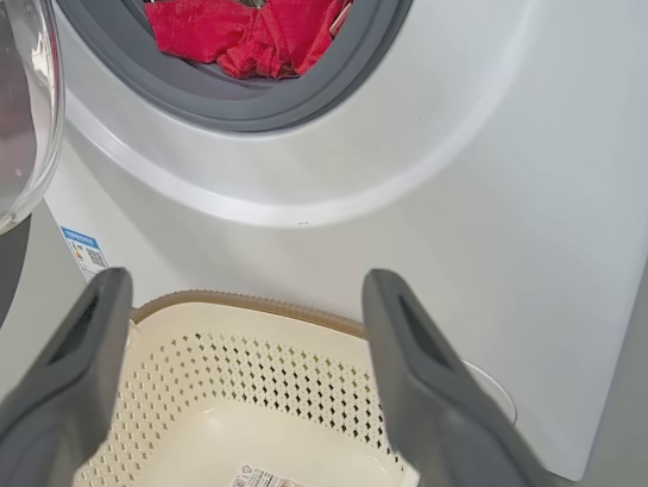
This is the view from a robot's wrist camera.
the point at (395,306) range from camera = 0.096 m
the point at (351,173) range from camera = 0.452 m
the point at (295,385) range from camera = 0.601 m
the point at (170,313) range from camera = 0.581 m
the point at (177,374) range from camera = 0.618 m
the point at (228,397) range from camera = 0.642 m
